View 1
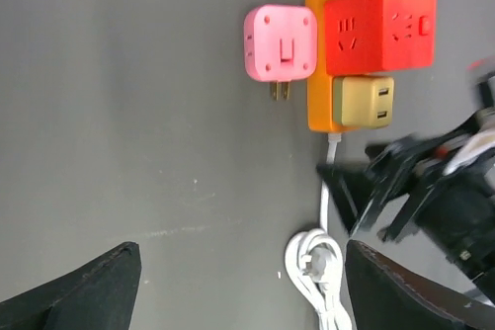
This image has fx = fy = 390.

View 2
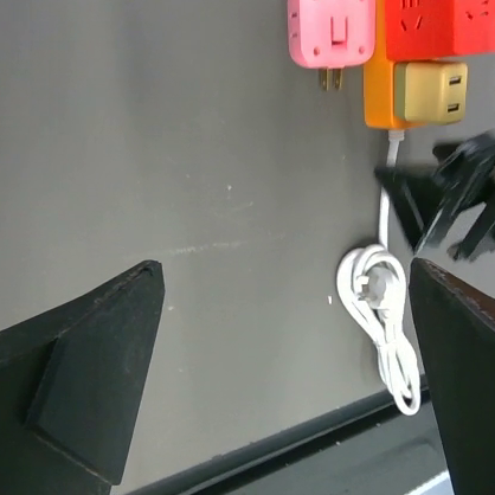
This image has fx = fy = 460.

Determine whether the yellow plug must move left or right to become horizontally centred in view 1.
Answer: left
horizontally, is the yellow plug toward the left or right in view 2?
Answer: right
